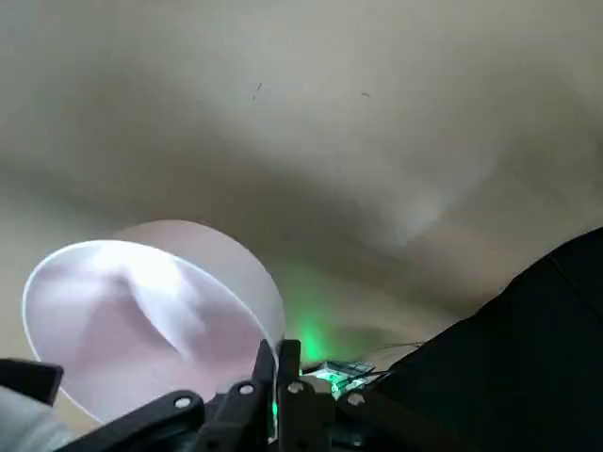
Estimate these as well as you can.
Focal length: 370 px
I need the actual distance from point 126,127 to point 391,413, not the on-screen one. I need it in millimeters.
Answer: I'd say 334 millimeters.
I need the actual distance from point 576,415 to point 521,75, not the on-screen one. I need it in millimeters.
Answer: I'd say 542 millimeters.
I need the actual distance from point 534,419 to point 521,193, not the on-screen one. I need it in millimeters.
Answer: I'd say 396 millimeters.
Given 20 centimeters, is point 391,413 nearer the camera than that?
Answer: Yes.
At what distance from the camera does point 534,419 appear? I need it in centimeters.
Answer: Approximately 61.4 centimeters.
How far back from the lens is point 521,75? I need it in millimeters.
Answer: Point 521,75 sits about 380 millimeters away.
